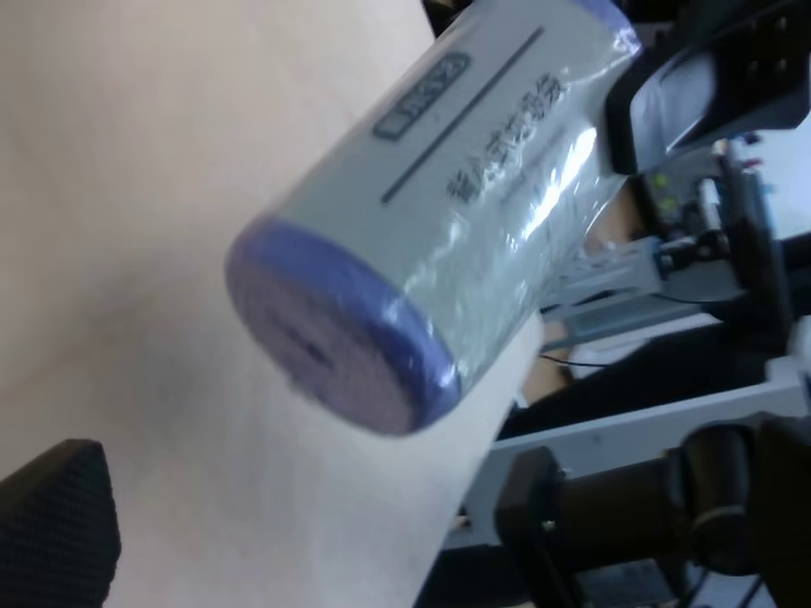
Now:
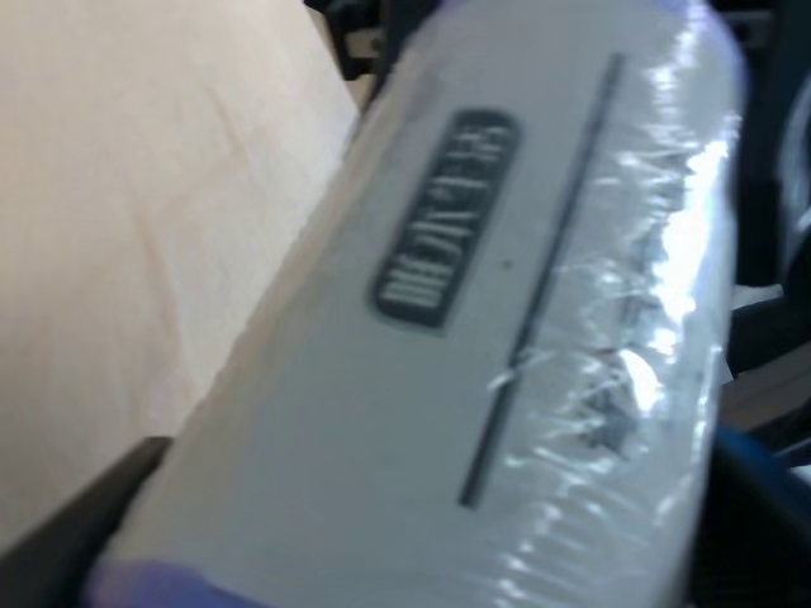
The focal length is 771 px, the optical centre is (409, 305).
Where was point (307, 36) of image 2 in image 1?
hidden
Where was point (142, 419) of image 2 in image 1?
[264, 366]
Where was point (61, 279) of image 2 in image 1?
[216, 241]
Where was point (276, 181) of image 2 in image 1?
hidden
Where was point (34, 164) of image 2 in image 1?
[206, 148]
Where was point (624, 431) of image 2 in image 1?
moved
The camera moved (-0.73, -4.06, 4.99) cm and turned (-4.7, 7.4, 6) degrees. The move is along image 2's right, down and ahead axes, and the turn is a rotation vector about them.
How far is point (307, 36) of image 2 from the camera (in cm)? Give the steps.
Same point in image 1: hidden, so can't triangulate
Estimated depth ~ 66.2 cm
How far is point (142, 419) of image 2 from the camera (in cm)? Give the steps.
Same point in image 1: (264, 366)
Lens distortion: small
With the camera's turn undone = (264, 366) rotated by (4.7, -7.4, -6) degrees = (163, 324)
Shift in y = 324 - 419 = -95 px
Pixels from centre = 324 - 305 = 19 px
Depth = (focal length * move down - pixels from centre * move ahead) / shift = (771 * (-4.06) - 19 * 4.99) / (-95) = (-3130.26 - 94.81) / (-95) = -3225.07 / (-95) = 33.9 cm
